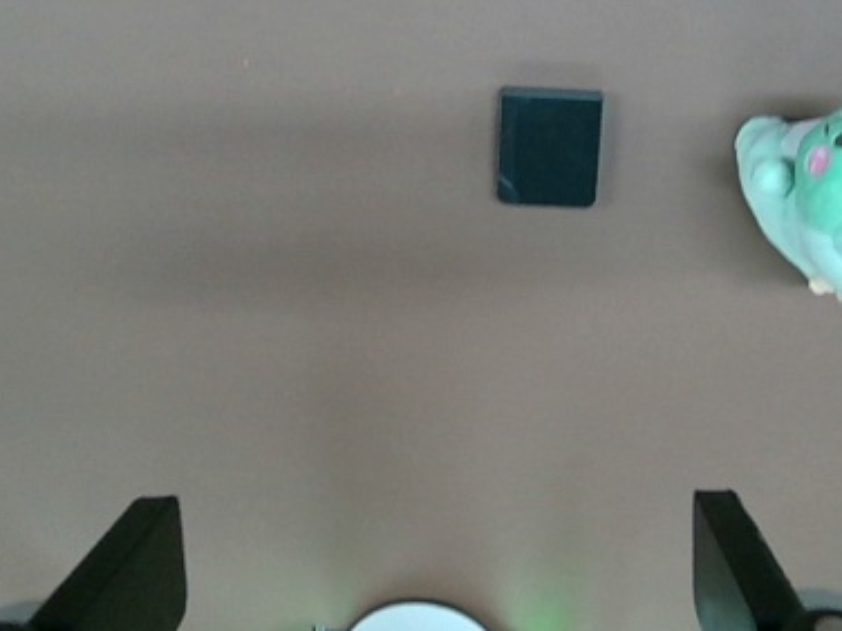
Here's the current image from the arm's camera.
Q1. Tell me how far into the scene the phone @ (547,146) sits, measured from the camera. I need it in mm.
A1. Estimated at 612 mm.

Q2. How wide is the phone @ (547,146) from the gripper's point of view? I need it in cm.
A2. I'd put it at 7.3 cm.

